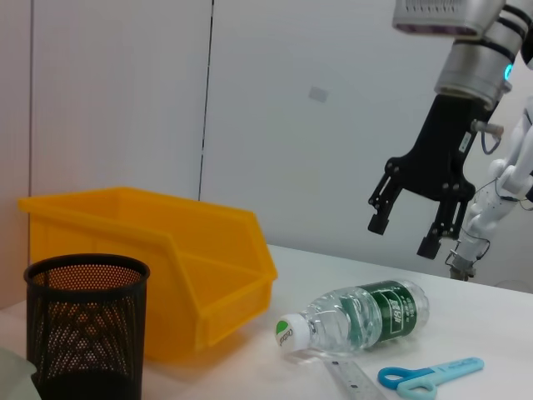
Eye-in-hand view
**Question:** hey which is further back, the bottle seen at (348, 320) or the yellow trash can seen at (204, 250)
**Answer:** The yellow trash can lies farther out.

